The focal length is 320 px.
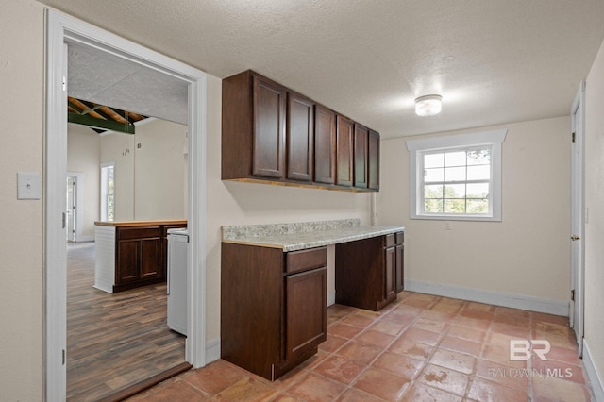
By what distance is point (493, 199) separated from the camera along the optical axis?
4090 millimetres

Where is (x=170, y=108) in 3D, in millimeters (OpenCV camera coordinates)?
(-1425, -1007, 3471)

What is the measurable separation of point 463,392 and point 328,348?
3.47 feet

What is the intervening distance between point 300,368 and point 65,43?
8.61 feet

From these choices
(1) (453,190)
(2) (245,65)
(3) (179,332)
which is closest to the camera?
(2) (245,65)

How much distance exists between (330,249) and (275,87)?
218cm

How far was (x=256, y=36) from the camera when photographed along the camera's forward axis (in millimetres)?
2002

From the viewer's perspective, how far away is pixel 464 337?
9.89 ft

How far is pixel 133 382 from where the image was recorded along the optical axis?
2.21 meters

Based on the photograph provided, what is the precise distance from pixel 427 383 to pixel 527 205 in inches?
108

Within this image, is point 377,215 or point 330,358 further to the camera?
point 377,215

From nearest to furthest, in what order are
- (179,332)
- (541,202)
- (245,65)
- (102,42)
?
(102,42), (245,65), (179,332), (541,202)

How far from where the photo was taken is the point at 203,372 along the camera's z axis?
93.4 inches

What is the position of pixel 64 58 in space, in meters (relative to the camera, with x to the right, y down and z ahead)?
(-1.33, -0.80, 1.80)

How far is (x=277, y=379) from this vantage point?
2.27 meters

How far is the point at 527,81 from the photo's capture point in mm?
2682

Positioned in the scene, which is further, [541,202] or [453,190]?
[453,190]

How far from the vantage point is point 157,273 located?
16.1ft

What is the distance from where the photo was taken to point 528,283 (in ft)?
12.6

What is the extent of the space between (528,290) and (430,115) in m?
2.44

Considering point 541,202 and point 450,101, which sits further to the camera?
point 541,202

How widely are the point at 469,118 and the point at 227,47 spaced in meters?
2.97

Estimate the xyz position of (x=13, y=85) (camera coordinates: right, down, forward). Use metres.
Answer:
(-1.45, -0.58, 1.61)
